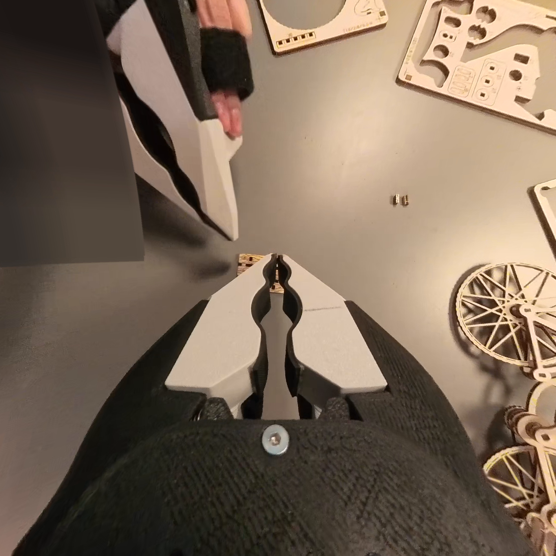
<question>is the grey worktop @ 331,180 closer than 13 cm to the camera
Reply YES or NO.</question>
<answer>NO</answer>
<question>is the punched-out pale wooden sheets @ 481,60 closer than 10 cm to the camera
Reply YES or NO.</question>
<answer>NO</answer>
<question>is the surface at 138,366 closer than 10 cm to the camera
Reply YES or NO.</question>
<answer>YES</answer>
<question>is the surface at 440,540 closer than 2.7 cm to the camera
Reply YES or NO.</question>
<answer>NO</answer>
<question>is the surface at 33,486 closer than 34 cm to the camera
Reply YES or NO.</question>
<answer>YES</answer>
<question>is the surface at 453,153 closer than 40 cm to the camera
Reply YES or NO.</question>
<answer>YES</answer>
